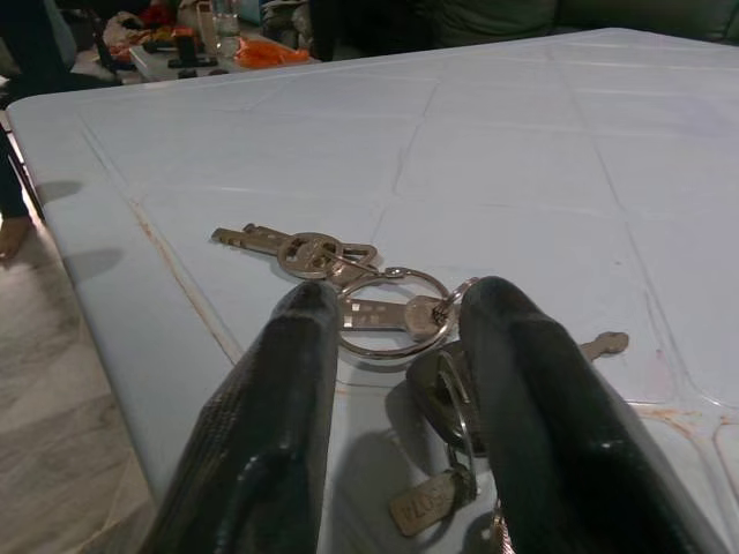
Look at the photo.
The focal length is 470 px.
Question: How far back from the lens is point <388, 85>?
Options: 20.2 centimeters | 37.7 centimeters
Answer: 37.7 centimeters

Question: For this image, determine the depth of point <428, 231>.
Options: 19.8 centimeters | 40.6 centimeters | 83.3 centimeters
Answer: 19.8 centimeters

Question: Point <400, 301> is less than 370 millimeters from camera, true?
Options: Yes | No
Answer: Yes

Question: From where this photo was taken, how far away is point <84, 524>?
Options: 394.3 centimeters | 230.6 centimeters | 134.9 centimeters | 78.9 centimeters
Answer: 78.9 centimeters

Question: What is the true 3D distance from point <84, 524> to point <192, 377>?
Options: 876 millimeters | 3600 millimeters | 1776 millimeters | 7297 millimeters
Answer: 876 millimeters

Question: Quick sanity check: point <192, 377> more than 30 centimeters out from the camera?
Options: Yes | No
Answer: No

